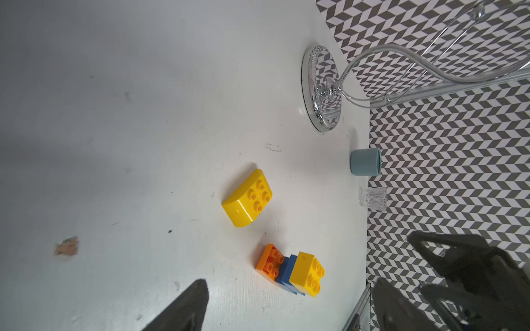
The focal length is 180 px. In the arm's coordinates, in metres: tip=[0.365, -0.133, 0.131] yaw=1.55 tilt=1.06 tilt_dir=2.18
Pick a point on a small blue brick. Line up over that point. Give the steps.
Small blue brick: at (280, 274)
Going straight down, the gripper lands at: (171, 244)
Offset right in the image: about 0.128 m
Offset up in the image: about -0.060 m
Image right, in the arm's axes = (cos(yaw), sin(yaw)) = (cos(1.55), sin(1.55)) = (0.021, 1.000)
Image up, in the arm's axes = (-sin(yaw), cos(yaw)) = (-1.000, 0.021)
Move = offset right * image right + offset up * image up = 0.128 * (0.021, 1.000) + (-0.060) * (-1.000, 0.021) = (0.063, 0.127) m
Goal = tip + move = (0.365, -0.133) + (0.063, 0.127) = (0.428, -0.006) m
Distance to move = sqrt(0.063^2 + 0.127^2) = 0.142 m
Lined up to begin with (within 0.02 m)? 0.142 >= 0.02, so no
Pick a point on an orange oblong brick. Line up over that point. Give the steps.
Orange oblong brick: at (271, 260)
Going straight down, the gripper lands at: (171, 244)
Offset right in the image: about 0.117 m
Offset up in the image: about -0.042 m
Image right, in the arm's axes = (cos(yaw), sin(yaw)) = (cos(1.55), sin(1.55)) = (0.021, 1.000)
Image up, in the arm's axes = (-sin(yaw), cos(yaw)) = (-1.000, 0.021)
Move = offset right * image right + offset up * image up = 0.117 * (0.021, 1.000) + (-0.042) * (-1.000, 0.021) = (0.044, 0.116) m
Goal = tip + move = (0.365, -0.133) + (0.044, 0.116) = (0.409, -0.017) m
Distance to move = sqrt(0.044^2 + 0.116^2) = 0.124 m
Lined up to begin with (within 0.02 m)? 0.124 >= 0.02, so no
